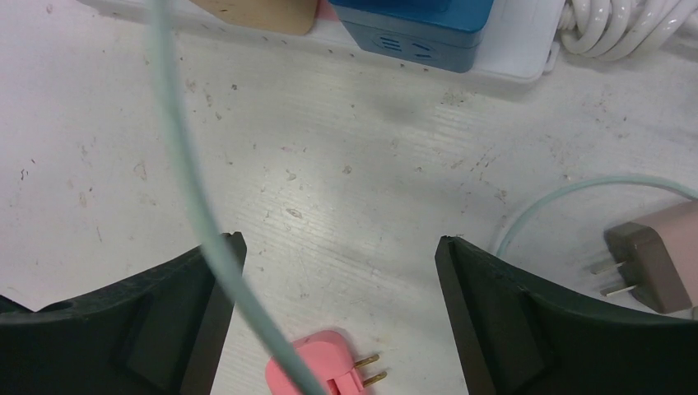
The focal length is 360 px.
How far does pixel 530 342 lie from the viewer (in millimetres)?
76

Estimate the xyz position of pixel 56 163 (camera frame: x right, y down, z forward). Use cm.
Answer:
(-22.7, -2.6, 27.6)

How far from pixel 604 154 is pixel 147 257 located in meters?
0.302

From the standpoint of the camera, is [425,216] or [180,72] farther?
[180,72]

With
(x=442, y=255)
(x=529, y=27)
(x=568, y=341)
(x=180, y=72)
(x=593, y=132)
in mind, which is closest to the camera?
(x=568, y=341)

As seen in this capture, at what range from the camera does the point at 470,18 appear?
4.62 inches

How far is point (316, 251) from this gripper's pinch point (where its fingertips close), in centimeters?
8.5

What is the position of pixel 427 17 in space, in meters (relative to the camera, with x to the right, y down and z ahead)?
(0.028, -0.061, 0.121)

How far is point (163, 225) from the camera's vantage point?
0.257m

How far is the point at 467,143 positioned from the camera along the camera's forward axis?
0.204 metres

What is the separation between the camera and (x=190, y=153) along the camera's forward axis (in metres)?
0.247

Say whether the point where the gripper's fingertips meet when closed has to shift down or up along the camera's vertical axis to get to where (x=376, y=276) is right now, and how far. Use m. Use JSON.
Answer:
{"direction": "down", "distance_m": 0.031}

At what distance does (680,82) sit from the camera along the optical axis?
0.178 meters

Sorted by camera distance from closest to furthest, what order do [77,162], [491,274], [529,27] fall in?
[491,274] → [529,27] → [77,162]

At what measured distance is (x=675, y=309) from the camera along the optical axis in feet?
0.537

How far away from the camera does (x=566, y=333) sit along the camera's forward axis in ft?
0.210

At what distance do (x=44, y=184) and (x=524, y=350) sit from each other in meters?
0.348

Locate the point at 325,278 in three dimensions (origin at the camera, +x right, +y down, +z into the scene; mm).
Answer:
(-14, 53, 231)

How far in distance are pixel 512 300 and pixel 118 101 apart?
0.285 meters

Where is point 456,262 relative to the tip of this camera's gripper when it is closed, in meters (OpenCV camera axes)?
(0.042, 0.005, -0.024)

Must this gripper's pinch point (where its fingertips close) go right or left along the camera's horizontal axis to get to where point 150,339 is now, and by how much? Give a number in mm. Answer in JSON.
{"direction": "left", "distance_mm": 41}

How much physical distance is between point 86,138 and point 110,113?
0.096ft

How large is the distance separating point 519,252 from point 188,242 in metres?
0.218

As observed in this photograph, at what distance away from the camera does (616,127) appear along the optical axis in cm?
18.6

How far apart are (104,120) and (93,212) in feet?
0.233

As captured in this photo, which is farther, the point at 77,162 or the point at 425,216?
the point at 77,162

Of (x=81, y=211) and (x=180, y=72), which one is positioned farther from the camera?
(x=81, y=211)
